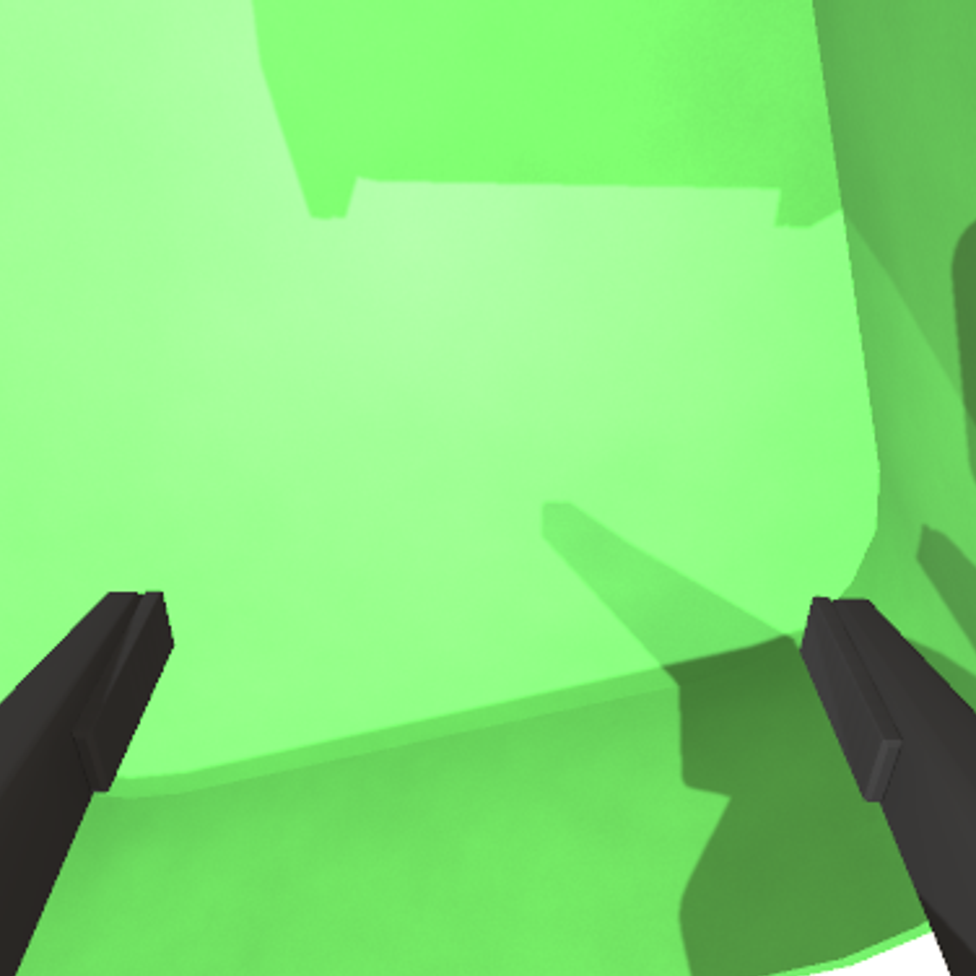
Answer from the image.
Question: Is it an upward or downward move in the gripper's image to point at the spot at pixel x=242, y=769? Answer in JSON.
Answer: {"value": "down"}

Question: For alignment with the spot at pixel x=756, y=58, how should the TCP move sideways and vertically in the tool frame, in m? Roughly is fine. Answer in JSON. Count right and up as positive.
Answer: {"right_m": 0.05, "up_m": 0.05}

Question: Along the gripper's pointing direction, would the bin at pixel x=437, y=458 lie beyond a 0.2 meters advance? Answer in JSON.
Answer: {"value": false}

Question: Please estimate the fingertips' distance from the spot at pixel x=619, y=35. Use m. Roughly is fine. Answer in JSON.
Answer: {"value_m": 0.11}

Question: The bin sits on which side of the fingers, left or right? Answer in JSON.
Answer: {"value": "left"}

Question: From where this photo was taken, how far away is the spot at pixel x=242, y=769, in m? Roughly is fine. Answer in JSON.
Answer: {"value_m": 0.27}

